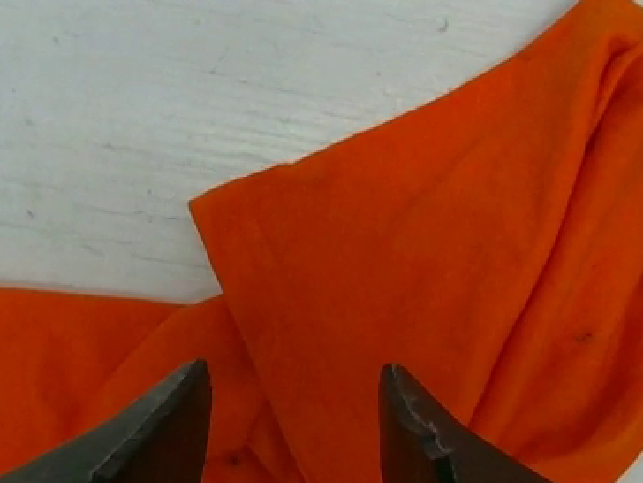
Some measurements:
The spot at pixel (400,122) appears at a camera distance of 22.2 cm.
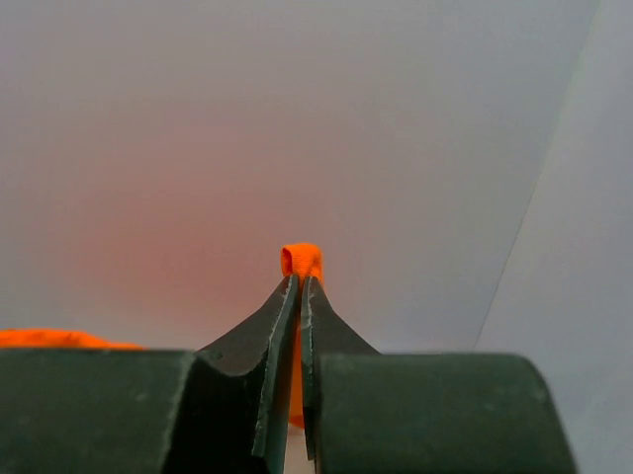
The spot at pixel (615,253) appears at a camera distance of 41.8 cm.
